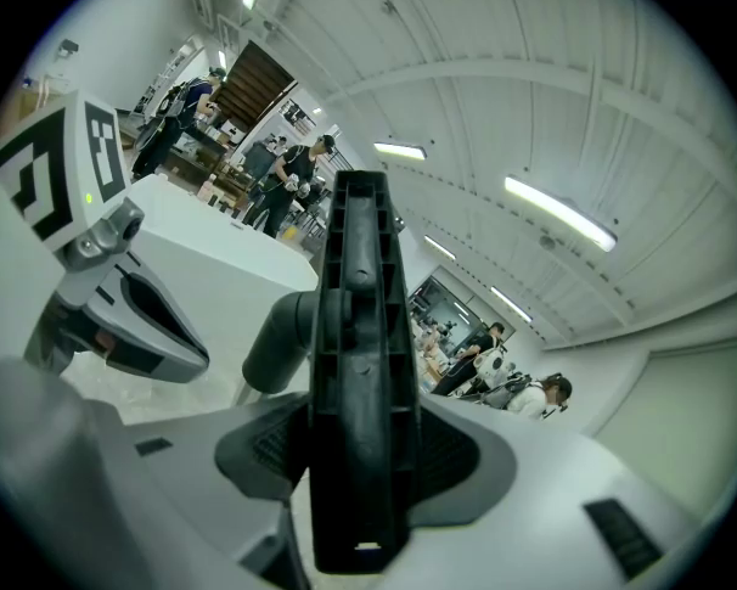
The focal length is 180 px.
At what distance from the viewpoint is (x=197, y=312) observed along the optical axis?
783mm

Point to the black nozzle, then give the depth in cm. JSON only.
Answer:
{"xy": [359, 350], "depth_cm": 9.6}

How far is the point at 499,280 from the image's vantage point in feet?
13.15

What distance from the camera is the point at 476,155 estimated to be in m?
1.79

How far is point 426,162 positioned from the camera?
2.72 m

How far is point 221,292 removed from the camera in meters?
0.82

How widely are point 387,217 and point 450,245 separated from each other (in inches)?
203.44

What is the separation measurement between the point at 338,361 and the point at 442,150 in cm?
318.4

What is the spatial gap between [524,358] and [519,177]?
4.11 meters

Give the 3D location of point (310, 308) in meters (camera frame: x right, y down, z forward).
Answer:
(-0.033, 0.008, 0.103)

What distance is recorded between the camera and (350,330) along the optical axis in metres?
0.10

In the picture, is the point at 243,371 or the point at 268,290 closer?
the point at 243,371

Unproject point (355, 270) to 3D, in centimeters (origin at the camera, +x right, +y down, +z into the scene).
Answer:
(-0.8, -1.5, 11.1)

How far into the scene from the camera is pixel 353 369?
0.301ft

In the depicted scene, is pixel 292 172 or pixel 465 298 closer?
pixel 292 172

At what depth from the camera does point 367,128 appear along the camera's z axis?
9.518ft

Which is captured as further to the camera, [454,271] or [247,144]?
[454,271]

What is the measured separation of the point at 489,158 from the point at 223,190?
14.289ft
